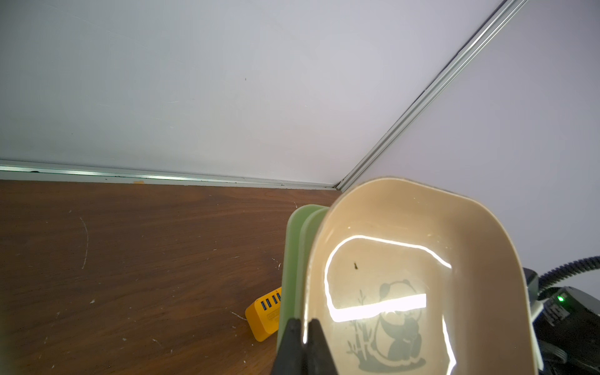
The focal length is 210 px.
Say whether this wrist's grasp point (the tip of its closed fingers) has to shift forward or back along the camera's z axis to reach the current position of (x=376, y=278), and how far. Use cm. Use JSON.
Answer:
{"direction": "forward", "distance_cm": 3.4}

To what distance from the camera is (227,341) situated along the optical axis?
278 millimetres

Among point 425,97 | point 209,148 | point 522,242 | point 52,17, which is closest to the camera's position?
point 52,17

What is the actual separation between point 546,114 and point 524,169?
12.0 cm

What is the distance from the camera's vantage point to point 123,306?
0.24 m

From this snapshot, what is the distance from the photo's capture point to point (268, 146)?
1.564 feet

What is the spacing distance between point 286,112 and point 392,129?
41.4 centimetres

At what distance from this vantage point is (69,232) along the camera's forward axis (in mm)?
252

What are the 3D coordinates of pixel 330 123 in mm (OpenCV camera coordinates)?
(76, -187, 525)

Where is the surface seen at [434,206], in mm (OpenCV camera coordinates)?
(81, 1, 127)

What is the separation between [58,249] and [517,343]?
416mm

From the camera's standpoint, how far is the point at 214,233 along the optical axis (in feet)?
1.21

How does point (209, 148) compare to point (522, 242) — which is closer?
point (209, 148)

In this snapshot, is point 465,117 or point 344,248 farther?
point 465,117

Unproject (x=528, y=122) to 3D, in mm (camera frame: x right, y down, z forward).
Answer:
(536, -179, 492)

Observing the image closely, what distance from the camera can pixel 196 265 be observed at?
1.039ft

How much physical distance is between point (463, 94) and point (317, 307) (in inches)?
28.02

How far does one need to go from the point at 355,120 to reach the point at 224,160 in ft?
1.16

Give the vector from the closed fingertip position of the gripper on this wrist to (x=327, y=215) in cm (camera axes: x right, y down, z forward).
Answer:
(1.3, -4.5, 0.4)

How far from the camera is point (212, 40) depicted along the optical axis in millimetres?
275

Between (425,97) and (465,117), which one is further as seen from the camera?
(425,97)

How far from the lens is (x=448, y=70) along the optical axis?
57.8cm

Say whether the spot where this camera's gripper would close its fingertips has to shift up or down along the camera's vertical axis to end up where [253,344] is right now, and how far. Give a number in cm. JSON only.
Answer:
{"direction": "down", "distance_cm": 13.3}

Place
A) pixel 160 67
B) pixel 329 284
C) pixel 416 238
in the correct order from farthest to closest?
1. pixel 160 67
2. pixel 416 238
3. pixel 329 284

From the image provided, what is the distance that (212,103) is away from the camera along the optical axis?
33.8 cm

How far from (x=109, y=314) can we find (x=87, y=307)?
0.86 inches

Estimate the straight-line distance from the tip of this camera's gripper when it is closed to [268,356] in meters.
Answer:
0.26
